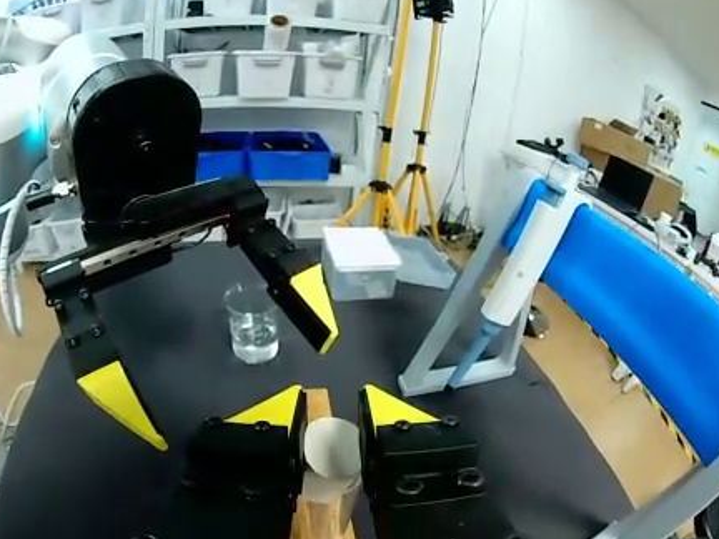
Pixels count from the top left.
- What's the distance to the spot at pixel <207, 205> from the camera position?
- The spot at pixel <207, 205> sits about 0.17 meters away.
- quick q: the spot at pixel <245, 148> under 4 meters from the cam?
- Yes
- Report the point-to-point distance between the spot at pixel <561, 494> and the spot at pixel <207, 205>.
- That's roughly 0.43 meters.
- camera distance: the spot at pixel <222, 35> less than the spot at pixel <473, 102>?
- Yes
